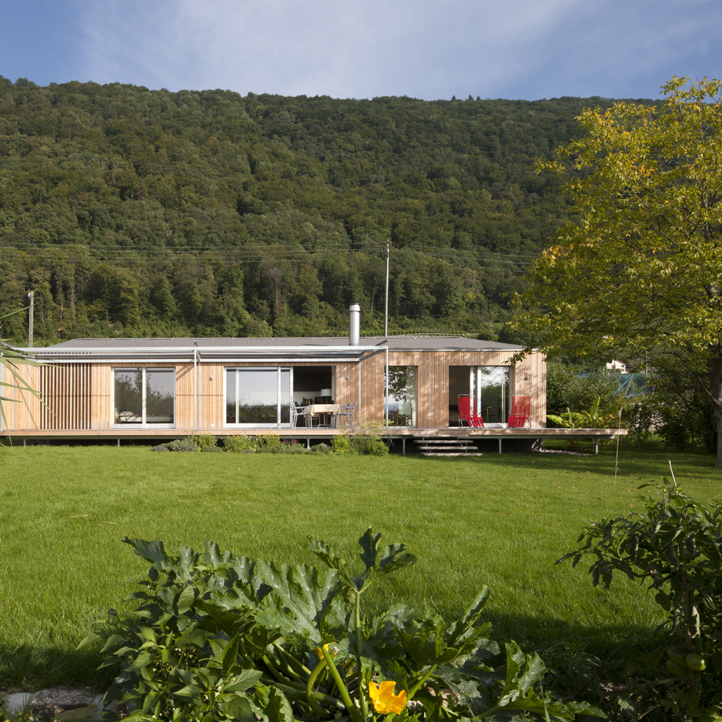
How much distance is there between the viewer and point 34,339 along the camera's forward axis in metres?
28.4

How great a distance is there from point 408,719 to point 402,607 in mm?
349

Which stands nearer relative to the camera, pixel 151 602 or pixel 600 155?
pixel 151 602

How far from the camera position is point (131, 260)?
120 feet

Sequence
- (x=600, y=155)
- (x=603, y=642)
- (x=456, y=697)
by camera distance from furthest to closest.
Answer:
(x=600, y=155) > (x=603, y=642) > (x=456, y=697)

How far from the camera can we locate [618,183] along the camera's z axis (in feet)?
36.0

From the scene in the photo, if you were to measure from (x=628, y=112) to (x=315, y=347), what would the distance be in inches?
361

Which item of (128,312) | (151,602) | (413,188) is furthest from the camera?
(413,188)

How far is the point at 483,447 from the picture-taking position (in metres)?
14.6

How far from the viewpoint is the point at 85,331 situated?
31386 mm

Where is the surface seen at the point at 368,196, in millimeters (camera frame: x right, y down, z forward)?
(673, -14629, 46504)

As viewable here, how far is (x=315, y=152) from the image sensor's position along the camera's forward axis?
51.0 metres

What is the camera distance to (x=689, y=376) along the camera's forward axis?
39.9 feet

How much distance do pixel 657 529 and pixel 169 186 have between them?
46.5 metres

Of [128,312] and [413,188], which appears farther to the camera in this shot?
[413,188]

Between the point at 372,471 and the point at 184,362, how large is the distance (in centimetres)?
771

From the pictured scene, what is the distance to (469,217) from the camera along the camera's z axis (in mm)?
42129

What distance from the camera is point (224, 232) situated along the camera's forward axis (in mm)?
41087

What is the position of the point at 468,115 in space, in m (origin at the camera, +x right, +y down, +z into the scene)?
(10.99, -25.07, 53.06)

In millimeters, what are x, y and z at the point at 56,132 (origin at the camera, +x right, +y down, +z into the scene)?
(-24877, -18700, 43130)

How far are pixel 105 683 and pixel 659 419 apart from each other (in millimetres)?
16582

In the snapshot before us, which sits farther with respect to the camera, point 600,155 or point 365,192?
point 365,192

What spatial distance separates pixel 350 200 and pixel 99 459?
1538 inches
